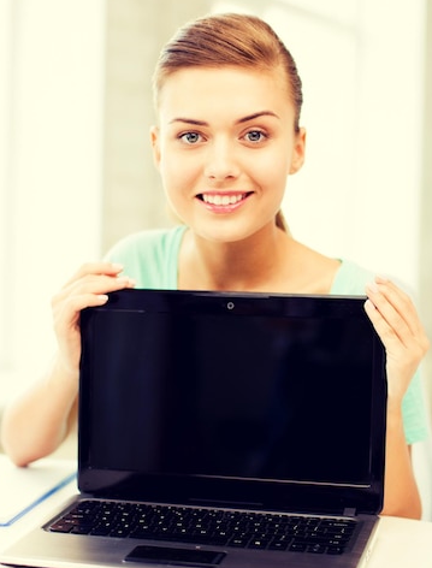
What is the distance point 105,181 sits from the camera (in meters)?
2.12

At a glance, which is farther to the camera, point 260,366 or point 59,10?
point 59,10

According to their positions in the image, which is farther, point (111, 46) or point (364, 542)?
point (111, 46)

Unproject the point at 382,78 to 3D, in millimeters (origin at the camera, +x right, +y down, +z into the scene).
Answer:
(721, -891, 3984)

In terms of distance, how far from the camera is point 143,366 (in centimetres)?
103

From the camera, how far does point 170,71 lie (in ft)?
3.95

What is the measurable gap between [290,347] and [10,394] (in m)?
1.07

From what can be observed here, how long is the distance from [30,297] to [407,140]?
236 centimetres

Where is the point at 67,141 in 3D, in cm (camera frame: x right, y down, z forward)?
(-34, -33, 209)

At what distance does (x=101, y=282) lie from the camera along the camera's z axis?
3.45ft

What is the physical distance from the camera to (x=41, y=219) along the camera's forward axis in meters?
2.11

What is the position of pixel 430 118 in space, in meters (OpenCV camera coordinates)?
(0.96, -0.74, 4.12)

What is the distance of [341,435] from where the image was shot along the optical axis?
0.98 m

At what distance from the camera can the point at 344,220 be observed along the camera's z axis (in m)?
3.95

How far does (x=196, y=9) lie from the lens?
2412 mm

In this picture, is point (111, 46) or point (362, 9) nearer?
point (111, 46)

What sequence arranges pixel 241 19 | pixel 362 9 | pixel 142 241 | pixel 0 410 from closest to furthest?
1. pixel 241 19
2. pixel 142 241
3. pixel 0 410
4. pixel 362 9

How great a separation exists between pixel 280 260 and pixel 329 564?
0.62 metres

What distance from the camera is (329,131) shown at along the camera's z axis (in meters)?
3.86

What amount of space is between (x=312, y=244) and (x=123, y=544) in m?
2.93

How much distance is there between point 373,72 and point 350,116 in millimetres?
221

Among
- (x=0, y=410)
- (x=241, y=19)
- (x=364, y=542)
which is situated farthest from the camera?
(x=0, y=410)

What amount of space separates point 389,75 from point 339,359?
322cm
